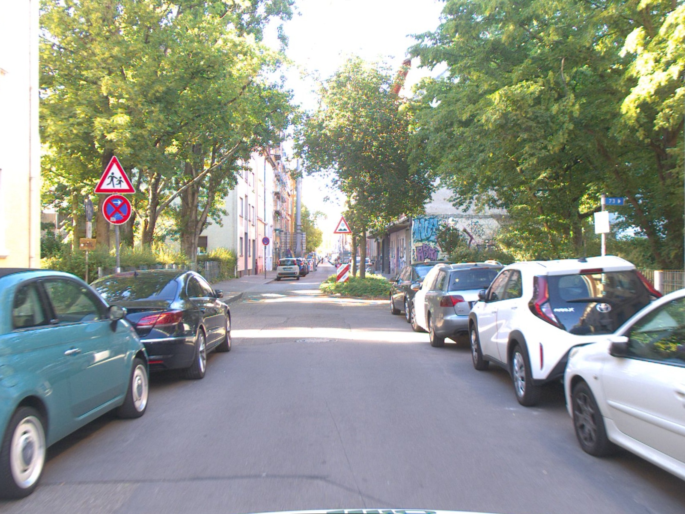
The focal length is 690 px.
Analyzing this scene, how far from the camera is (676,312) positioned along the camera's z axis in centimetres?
459

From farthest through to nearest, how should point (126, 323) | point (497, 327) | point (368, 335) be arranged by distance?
point (368, 335), point (497, 327), point (126, 323)

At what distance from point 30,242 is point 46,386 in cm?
1044

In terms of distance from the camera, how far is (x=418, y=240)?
46662 millimetres

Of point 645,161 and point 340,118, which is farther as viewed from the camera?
point 340,118

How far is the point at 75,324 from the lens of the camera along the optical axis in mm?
5641

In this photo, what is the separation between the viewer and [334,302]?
2447cm

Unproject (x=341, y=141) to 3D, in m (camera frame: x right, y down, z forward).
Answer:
(-0.05, -5.33, 33.31)

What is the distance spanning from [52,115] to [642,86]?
14.2 meters

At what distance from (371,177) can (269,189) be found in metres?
44.2

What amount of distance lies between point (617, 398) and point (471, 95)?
1253 cm

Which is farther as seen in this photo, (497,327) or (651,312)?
(497,327)

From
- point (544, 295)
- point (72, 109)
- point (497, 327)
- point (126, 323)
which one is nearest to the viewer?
point (126, 323)

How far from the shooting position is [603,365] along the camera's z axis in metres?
5.49

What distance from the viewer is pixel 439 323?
12.1m

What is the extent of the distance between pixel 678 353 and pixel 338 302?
2016 cm

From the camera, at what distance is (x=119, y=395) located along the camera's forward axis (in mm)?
6372

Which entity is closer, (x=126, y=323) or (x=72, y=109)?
(x=126, y=323)

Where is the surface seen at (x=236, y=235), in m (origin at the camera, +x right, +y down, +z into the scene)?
(-7.42, -1.44, 48.35)

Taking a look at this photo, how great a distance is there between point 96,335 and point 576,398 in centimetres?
424

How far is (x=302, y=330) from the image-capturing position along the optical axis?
15.2m

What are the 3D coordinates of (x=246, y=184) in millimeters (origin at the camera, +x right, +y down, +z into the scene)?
(-7381, -5265, 53043)

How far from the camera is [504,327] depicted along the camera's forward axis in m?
8.43
